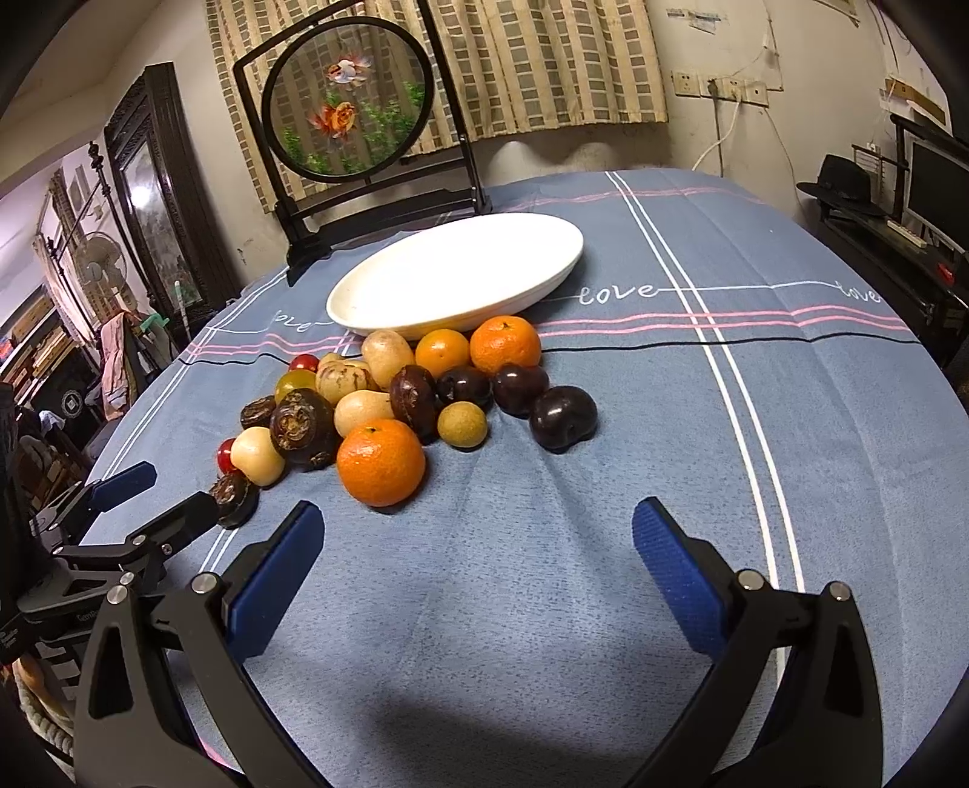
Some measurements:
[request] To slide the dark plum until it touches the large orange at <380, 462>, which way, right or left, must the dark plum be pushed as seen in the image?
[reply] left
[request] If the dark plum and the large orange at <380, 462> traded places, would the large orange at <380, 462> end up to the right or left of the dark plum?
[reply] right
